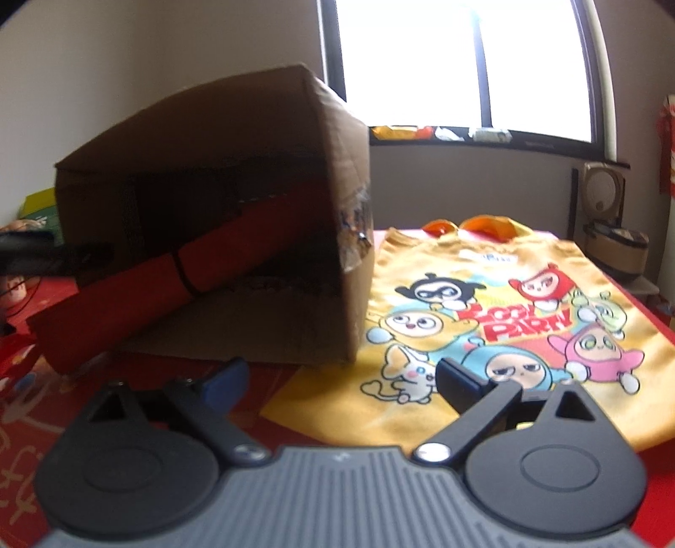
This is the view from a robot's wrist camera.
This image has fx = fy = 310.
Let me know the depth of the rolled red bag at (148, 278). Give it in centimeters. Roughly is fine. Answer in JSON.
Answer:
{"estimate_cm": 24}
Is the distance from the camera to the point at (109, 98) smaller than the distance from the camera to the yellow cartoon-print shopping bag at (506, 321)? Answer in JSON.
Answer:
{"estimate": false}
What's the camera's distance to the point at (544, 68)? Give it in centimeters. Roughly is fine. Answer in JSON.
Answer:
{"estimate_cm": 100}
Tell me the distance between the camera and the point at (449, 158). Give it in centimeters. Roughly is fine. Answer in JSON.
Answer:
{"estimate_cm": 120}
